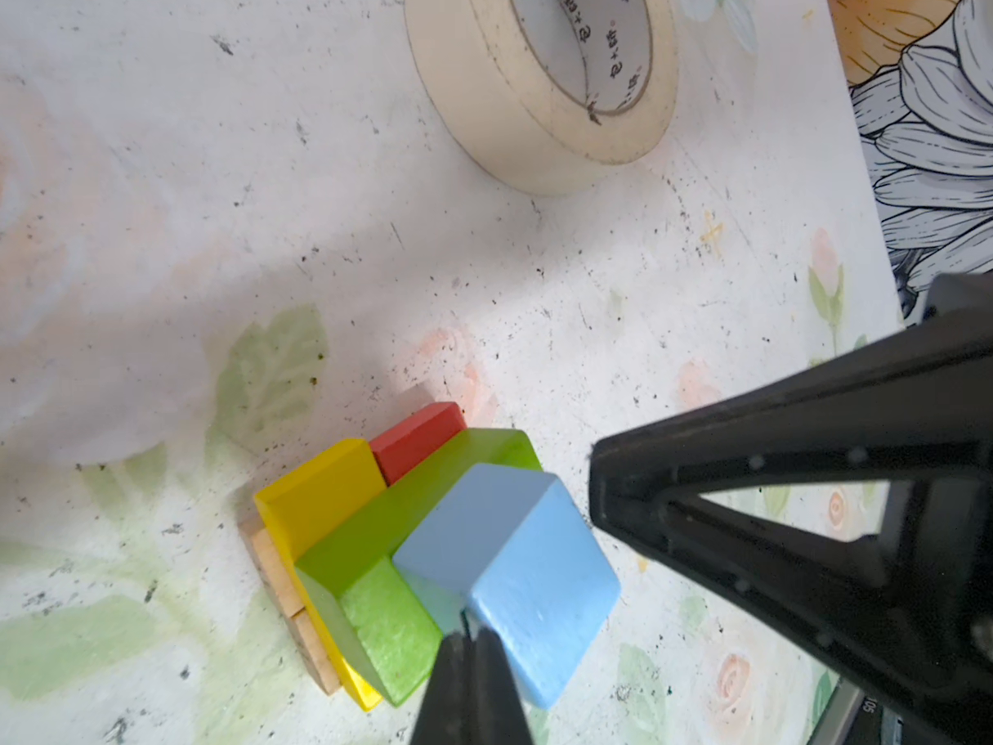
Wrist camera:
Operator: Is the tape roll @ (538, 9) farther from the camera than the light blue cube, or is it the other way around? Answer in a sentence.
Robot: Comparing how far the tape roll @ (538, 9) and the light blue cube are from the camera, the farther is the tape roll.
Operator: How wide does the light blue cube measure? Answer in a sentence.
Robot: For the light blue cube, the width is 0.028m.
